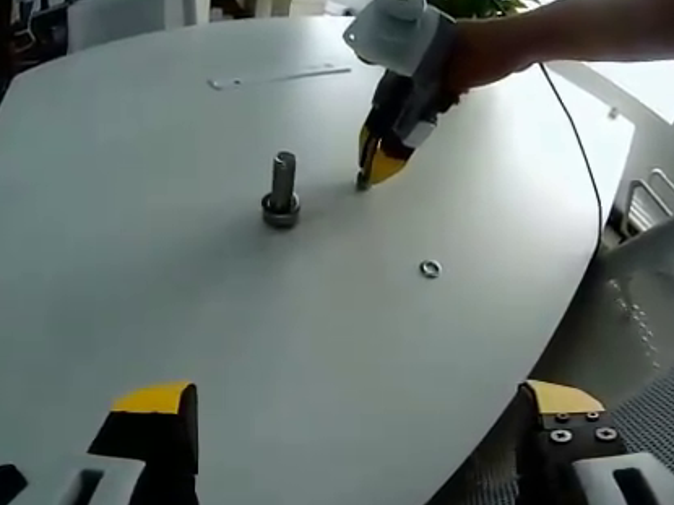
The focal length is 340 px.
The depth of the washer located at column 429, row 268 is 30.2cm.
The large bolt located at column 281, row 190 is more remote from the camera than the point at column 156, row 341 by 7.1cm.
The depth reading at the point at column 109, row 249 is 25.6cm.
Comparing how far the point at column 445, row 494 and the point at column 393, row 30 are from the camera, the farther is the point at column 393, row 30.
